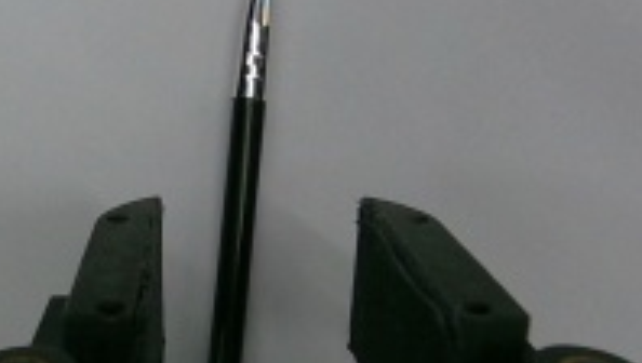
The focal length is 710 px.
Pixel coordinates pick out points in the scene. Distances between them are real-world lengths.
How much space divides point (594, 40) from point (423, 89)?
36 millimetres

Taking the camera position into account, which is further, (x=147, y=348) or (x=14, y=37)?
(x=14, y=37)

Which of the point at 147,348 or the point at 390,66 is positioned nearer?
the point at 147,348

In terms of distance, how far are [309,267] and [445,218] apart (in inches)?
1.09

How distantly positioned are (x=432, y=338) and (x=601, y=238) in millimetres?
82

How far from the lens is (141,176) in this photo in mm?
126

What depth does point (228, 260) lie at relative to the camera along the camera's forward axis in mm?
127

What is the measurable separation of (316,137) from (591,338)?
6.5 centimetres

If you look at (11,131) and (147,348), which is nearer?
(147,348)

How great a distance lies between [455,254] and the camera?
86 mm

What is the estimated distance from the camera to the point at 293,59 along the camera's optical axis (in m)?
0.135

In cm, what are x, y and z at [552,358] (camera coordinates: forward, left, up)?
(7.4, -2.2, -1.8)

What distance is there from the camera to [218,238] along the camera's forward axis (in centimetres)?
12.8

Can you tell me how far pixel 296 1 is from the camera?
0.447 ft

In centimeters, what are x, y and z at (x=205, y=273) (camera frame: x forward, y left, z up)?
(12.7, 2.1, -1.7)

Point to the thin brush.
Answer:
(238,247)

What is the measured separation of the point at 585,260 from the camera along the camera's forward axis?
145mm

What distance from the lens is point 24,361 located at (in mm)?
64
